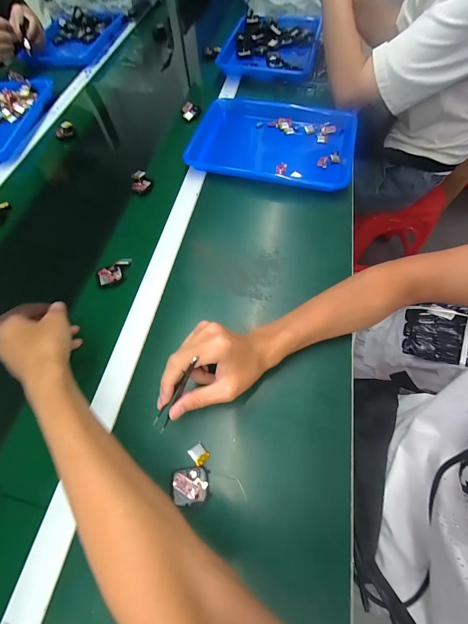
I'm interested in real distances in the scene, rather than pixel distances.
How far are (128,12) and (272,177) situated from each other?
93.7 centimetres

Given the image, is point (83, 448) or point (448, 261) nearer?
point (83, 448)

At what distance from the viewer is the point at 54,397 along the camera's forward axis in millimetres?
230

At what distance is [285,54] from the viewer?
69.3 cm

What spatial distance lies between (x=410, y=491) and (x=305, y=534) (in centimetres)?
17.0

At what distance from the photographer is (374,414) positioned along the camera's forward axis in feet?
1.340

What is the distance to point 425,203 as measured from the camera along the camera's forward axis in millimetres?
835

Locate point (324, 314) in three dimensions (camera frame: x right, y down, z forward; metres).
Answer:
(0.116, 0.004, 0.323)

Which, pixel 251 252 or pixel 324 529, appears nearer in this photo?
pixel 324 529

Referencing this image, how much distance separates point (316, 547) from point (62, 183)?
1.551 meters

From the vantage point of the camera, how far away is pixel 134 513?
19.0 centimetres

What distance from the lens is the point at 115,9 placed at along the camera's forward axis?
84.1 centimetres

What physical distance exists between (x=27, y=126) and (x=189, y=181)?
489 millimetres

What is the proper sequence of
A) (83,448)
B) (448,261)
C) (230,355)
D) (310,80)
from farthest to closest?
(310,80) > (448,261) > (230,355) > (83,448)

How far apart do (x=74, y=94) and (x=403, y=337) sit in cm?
114.6

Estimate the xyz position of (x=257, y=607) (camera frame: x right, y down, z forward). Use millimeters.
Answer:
(15, 193, 163)

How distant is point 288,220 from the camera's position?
48.0 centimetres

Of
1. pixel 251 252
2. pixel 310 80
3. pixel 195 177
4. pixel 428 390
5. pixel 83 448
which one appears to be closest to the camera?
pixel 83 448

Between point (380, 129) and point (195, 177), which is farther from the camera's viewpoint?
point (380, 129)

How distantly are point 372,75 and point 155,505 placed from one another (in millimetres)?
819

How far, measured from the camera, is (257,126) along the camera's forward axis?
57.7 cm

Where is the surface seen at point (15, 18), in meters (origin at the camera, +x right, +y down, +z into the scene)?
(-0.601, -0.807, 0.689)

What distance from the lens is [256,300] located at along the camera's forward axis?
1.298 ft
